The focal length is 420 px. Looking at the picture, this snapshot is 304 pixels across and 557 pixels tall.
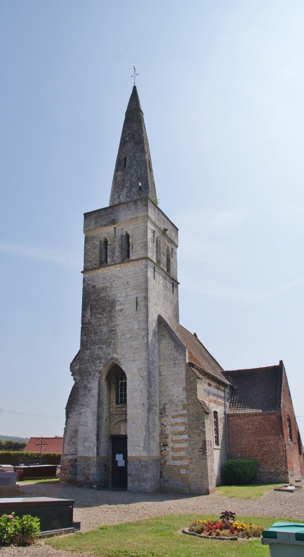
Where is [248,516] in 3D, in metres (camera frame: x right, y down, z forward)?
(2.77, 6.82, 12.09)

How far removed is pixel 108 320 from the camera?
2162 cm

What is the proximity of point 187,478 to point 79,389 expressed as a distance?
676cm

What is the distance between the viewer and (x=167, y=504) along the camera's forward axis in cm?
1495

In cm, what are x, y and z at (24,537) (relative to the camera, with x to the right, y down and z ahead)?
(-259, 525, 856)

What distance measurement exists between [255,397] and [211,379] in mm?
3958

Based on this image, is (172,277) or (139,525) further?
(172,277)

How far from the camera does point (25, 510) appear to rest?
9.20 m

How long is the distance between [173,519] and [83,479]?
9511 millimetres

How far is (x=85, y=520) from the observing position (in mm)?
11805

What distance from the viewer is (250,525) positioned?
9859mm

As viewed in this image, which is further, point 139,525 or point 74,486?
point 74,486

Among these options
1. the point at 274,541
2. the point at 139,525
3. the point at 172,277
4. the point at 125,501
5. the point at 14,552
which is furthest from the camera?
the point at 172,277

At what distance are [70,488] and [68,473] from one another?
1.93m

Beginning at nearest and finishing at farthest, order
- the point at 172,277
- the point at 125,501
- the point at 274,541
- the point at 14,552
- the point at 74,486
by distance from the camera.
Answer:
1. the point at 274,541
2. the point at 14,552
3. the point at 125,501
4. the point at 74,486
5. the point at 172,277

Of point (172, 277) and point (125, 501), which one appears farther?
point (172, 277)

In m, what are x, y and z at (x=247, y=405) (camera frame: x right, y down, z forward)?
(5.77, 7.73, 25.59)

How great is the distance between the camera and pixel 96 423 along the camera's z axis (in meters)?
20.4

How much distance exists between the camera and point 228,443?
971 inches

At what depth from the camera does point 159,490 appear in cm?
1922

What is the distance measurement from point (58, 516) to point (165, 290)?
47.6 ft

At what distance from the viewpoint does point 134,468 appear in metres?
18.7

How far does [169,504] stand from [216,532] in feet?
19.9
